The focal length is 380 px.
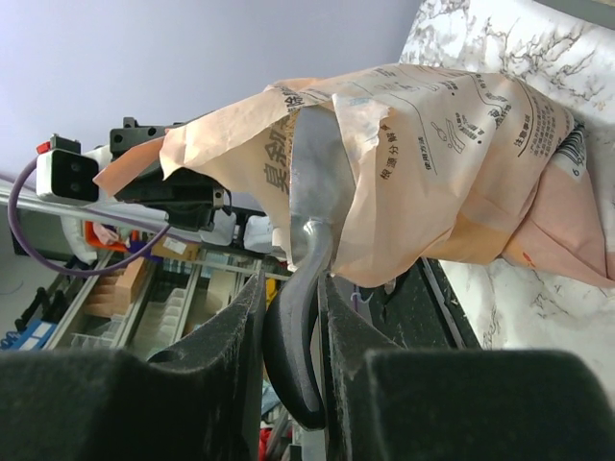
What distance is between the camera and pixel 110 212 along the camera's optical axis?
80.1 centimetres

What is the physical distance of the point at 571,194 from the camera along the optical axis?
22.2 centimetres

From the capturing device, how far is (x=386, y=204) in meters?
0.18

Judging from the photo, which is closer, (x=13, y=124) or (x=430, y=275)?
(x=430, y=275)

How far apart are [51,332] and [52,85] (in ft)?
6.08

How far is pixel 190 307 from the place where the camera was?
8.599 feet

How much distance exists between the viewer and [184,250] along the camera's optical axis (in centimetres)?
250.3

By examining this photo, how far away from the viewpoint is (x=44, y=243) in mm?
2948

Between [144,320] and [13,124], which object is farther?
[144,320]

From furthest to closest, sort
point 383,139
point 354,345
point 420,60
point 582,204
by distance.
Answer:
point 420,60 > point 582,204 > point 383,139 > point 354,345

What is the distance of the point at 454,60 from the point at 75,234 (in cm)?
274.5

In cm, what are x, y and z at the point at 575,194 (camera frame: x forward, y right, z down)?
(22.3, 15.8, -2.3)

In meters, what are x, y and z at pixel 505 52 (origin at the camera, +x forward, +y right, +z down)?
(0.355, 0.187, -0.172)

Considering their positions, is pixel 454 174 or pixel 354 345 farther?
pixel 454 174

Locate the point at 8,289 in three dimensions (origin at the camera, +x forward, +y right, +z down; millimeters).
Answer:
(2525, -2045, 386)

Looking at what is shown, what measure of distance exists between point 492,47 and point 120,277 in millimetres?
2505

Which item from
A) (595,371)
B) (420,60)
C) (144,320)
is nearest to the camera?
(595,371)

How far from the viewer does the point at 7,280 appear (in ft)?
8.53

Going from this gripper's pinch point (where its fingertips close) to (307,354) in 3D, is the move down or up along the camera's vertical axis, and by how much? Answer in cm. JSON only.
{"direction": "down", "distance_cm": 1.8}

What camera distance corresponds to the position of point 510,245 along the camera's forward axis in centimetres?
24.4

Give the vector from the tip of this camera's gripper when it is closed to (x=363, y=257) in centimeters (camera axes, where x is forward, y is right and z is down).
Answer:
(1.8, 3.0, -0.8)

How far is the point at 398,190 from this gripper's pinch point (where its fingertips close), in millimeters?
69

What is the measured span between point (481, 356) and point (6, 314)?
3027 mm

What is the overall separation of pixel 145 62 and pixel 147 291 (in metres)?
2.21

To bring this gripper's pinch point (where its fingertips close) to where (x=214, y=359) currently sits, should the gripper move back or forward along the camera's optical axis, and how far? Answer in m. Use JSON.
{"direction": "back", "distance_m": 0.079}

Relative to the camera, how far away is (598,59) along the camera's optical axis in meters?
0.25

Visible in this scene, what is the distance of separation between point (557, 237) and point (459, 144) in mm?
89
